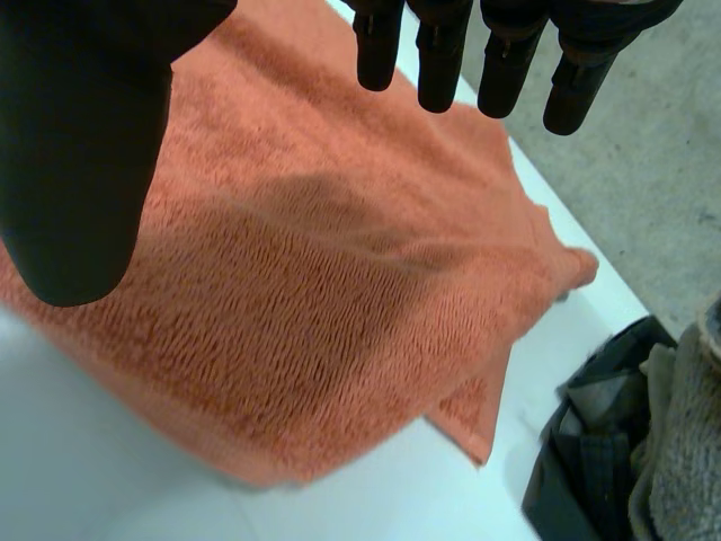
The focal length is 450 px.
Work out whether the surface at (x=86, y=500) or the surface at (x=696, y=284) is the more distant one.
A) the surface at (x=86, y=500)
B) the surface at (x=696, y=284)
B
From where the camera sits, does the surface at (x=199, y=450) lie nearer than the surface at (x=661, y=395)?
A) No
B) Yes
B
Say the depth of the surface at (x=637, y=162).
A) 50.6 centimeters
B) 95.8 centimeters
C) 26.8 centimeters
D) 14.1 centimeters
A
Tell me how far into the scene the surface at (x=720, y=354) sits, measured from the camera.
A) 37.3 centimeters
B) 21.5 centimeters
B
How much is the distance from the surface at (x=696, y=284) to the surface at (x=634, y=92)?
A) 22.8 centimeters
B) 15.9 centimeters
A
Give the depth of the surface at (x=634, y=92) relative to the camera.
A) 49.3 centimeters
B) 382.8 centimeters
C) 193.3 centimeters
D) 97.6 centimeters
A
